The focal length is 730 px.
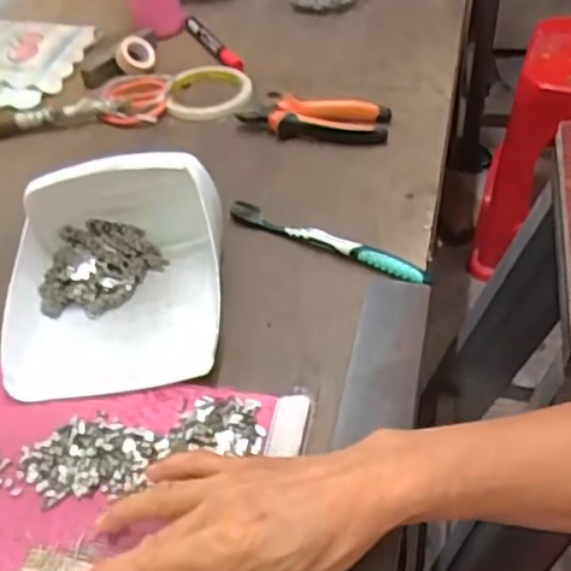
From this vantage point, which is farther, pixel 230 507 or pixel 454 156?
pixel 454 156

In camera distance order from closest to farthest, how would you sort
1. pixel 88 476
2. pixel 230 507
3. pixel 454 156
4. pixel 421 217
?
pixel 230 507, pixel 88 476, pixel 421 217, pixel 454 156

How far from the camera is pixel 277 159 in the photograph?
69.2cm

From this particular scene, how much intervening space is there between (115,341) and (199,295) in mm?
68

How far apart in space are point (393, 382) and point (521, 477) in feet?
0.449

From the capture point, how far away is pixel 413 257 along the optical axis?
57.7 cm

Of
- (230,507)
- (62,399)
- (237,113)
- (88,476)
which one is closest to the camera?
(230,507)

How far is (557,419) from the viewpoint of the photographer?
39.9cm

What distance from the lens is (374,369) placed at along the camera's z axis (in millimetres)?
508

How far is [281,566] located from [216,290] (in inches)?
9.34

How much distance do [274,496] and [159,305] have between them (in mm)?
222

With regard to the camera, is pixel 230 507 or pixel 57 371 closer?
pixel 230 507

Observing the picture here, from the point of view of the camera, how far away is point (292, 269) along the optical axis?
0.587 metres

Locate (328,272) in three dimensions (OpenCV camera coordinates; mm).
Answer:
(34, -11, 582)

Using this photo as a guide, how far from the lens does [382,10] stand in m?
0.907

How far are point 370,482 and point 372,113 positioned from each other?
0.438 m

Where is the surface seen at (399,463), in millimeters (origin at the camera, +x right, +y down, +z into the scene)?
(59, 91, 377)

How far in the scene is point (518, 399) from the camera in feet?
3.775

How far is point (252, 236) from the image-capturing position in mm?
617

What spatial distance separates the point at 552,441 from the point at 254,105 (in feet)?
1.527

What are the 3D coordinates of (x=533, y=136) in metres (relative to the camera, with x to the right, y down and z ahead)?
(0.476, -0.286, 1.361)

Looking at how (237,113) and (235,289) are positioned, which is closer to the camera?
(235,289)

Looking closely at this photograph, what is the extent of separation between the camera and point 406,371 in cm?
50.5
